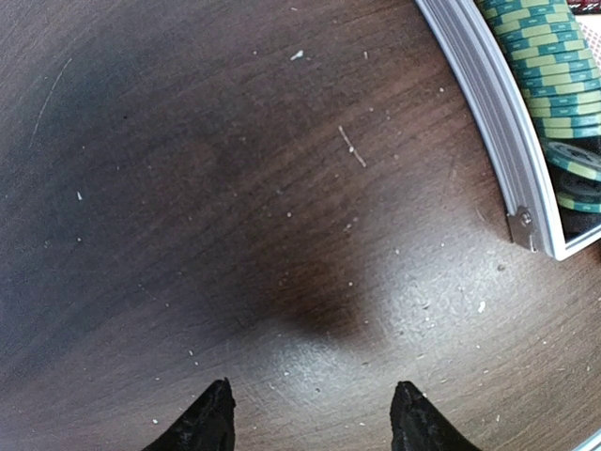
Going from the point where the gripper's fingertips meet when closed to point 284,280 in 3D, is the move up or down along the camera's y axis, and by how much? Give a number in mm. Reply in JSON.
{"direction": "up", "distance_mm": 35}

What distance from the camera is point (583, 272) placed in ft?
0.383

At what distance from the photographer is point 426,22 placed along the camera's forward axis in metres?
0.109

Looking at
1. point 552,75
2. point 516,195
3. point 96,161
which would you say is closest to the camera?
point 552,75

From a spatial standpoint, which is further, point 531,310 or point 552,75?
point 531,310

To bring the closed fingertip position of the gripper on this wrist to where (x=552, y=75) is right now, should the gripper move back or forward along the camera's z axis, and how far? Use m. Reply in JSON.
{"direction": "back", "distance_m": 0.020}

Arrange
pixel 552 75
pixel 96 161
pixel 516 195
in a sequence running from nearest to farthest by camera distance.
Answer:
pixel 552 75 → pixel 516 195 → pixel 96 161

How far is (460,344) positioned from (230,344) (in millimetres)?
103

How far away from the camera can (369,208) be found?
0.394 ft

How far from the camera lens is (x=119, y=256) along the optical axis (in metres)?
0.130

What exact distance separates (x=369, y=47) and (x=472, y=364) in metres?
0.147

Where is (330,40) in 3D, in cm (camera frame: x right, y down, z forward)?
(0.9, -7.9, 11.3)

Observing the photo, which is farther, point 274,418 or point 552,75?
point 274,418

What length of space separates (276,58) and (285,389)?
0.469 ft

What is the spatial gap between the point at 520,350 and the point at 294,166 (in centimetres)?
13.7

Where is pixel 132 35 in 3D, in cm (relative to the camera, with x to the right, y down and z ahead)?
(-8.5, -9.7, 11.6)

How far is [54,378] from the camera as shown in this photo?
0.144 m

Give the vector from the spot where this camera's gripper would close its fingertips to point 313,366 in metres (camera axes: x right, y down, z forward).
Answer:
(0.001, 0.005, 0.037)

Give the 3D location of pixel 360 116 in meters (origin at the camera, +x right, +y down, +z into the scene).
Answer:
(0.020, -0.046, 0.116)

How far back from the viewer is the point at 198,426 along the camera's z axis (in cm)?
6.5

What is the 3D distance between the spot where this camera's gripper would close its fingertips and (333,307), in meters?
0.041

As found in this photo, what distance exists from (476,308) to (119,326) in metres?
0.168

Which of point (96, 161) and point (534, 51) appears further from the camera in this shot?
point (96, 161)

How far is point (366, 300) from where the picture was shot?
0.409ft

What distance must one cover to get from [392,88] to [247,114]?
0.059 m

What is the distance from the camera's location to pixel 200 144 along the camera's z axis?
4.77 inches

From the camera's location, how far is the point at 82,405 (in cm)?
14.5
